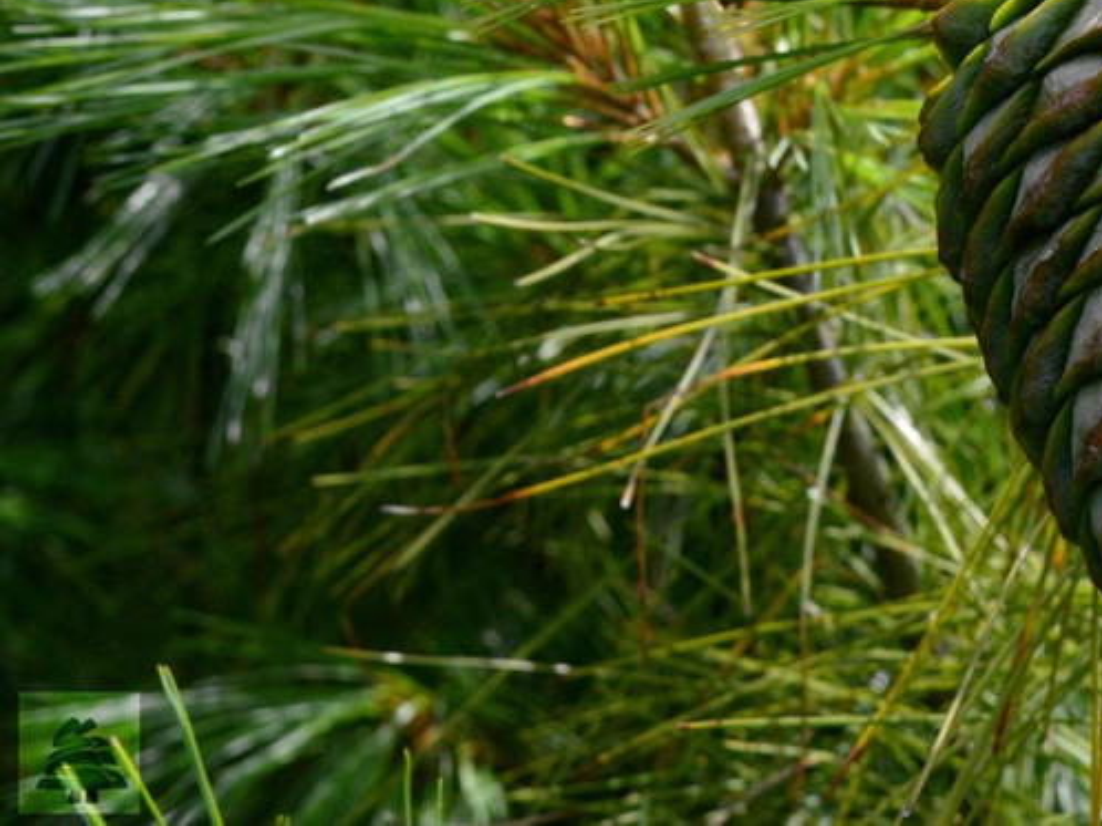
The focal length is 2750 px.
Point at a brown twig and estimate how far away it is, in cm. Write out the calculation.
Pixel: (802, 282)
Endpoints: (695, 3), (908, 592)
Apparent size = √((908 - 695)² + (592 - 3)²) = 626 px
Real size ≈ 11.9 cm
Depth = focal length · real size / apparent size = 2750 · 11.9 / 626 = 52.3 cm
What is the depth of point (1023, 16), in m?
0.366
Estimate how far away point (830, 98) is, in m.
0.525
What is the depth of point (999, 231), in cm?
36.1
